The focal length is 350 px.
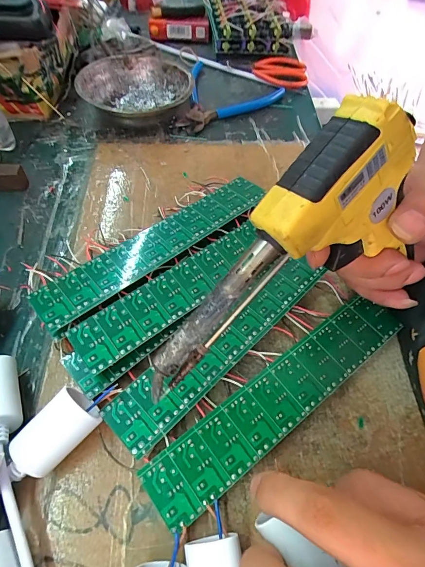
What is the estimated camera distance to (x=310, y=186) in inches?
6.30

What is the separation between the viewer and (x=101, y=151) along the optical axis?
0.378 m

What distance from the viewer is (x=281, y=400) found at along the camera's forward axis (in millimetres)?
225

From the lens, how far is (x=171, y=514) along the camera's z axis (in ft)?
0.622

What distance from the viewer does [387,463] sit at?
0.219m

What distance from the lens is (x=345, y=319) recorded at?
258 mm

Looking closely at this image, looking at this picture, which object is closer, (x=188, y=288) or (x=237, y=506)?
(x=237, y=506)

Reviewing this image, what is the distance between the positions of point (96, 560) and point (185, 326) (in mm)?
136

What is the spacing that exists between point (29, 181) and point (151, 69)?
8.45 inches

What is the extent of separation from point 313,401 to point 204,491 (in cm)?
8.5

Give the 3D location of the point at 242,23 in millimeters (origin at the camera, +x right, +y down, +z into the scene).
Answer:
(42, -366, 495)

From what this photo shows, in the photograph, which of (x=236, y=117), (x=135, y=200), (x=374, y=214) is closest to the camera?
(x=374, y=214)

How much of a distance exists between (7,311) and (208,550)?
215mm

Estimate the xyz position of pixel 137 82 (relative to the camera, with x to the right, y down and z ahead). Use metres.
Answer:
(-0.094, -0.252, 0.441)

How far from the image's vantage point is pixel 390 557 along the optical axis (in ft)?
0.434

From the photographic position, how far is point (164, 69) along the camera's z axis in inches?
16.87

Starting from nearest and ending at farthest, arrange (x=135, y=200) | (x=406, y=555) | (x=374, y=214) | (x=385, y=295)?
(x=406, y=555) < (x=374, y=214) < (x=385, y=295) < (x=135, y=200)

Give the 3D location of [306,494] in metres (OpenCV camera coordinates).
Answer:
(0.041, 0.092, 0.154)

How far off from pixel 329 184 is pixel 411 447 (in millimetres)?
180

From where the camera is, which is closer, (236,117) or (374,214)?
(374,214)

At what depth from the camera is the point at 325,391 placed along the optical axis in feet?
0.753

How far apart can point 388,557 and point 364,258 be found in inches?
5.94

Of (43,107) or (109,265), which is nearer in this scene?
(109,265)
